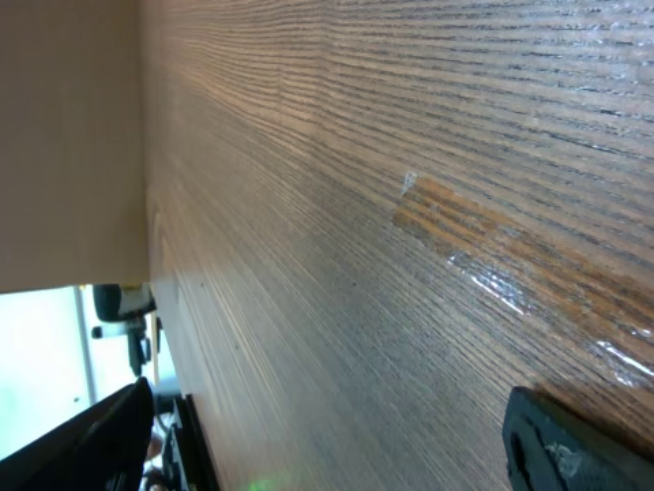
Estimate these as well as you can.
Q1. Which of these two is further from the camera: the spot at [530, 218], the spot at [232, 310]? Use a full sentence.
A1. Ranking the spot at [530, 218] and the spot at [232, 310] by depth, the farther comes out as the spot at [232, 310].

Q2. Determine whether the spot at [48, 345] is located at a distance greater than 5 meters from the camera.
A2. No

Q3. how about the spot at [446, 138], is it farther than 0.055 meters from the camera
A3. Yes

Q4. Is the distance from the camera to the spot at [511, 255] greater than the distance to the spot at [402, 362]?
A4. No

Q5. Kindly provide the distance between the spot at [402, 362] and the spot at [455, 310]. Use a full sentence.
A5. The spot at [455, 310] lies at a distance from the spot at [402, 362] of about 0.031 meters.

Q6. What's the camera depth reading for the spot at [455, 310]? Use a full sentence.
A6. The spot at [455, 310] has a depth from the camera of 0.112 meters.

